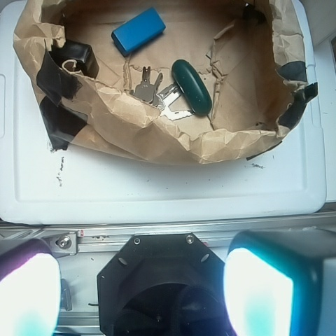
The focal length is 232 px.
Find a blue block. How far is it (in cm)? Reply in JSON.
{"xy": [137, 31], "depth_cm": 27.0}
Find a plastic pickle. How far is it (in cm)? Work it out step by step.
Position in the image: (193, 85)
Edges: (176, 60), (208, 114)
Apparent span = √((208 − 176)² + (114 − 60)²) = 63 px
True span ≈ 7.4 cm
Distance = focal length × true span ÷ apparent span = 232 × 7.4 ÷ 63 = 27.3 cm
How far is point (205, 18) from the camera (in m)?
0.285
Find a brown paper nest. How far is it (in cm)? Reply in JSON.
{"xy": [132, 134], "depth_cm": 18.1}
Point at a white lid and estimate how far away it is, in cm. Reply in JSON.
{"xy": [167, 190], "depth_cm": 28.0}
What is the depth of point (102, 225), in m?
0.281
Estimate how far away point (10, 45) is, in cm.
29.4
